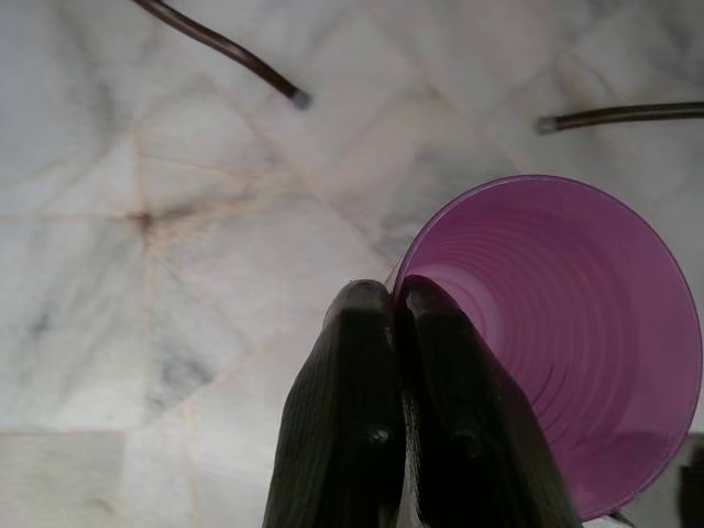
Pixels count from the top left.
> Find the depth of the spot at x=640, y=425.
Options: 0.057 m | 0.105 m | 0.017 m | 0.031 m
0.105 m
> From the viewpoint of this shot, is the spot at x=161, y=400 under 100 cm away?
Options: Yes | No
Yes
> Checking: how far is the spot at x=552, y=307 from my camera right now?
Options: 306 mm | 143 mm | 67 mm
143 mm
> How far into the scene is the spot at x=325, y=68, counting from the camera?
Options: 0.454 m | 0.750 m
0.750 m
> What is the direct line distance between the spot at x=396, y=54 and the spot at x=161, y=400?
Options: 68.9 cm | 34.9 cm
68.9 cm
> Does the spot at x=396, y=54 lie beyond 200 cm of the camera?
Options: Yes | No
No
